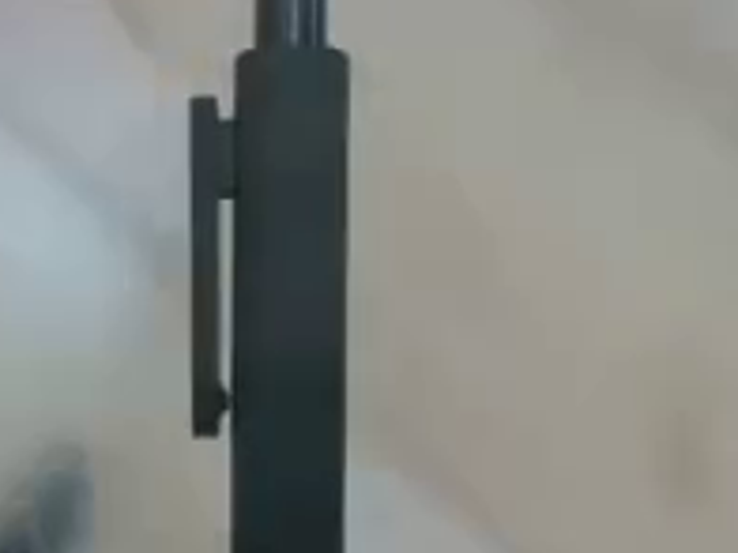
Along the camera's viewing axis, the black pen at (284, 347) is 101 millimetres out.
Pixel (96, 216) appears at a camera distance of 162 millimetres.
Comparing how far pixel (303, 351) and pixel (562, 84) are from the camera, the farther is pixel (562, 84).
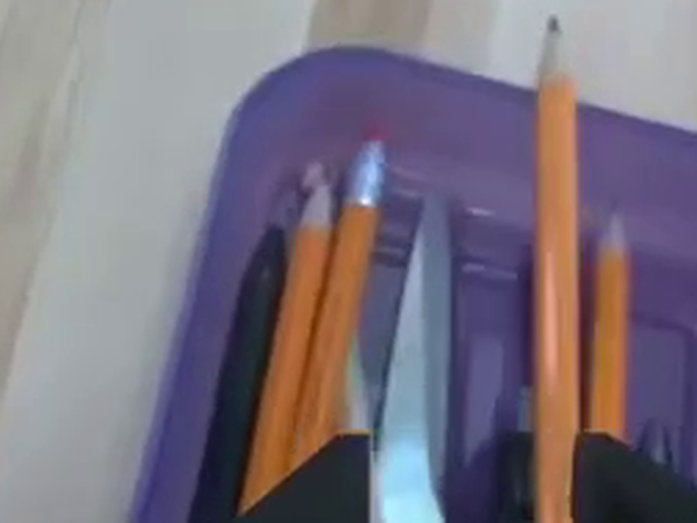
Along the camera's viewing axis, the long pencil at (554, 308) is 153 millimetres out.
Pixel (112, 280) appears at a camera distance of 192 millimetres.
